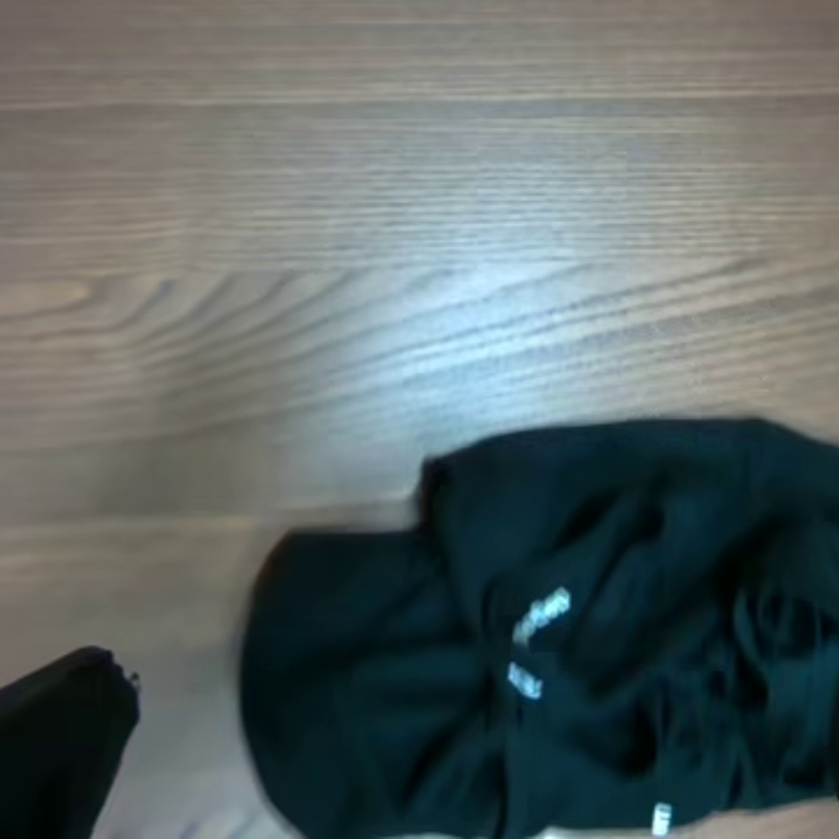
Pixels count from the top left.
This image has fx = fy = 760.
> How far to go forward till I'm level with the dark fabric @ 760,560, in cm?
That'd be 25.3 cm.
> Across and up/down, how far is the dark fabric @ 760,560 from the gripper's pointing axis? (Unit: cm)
Move 14.7 cm to the right and 16.7 cm down.
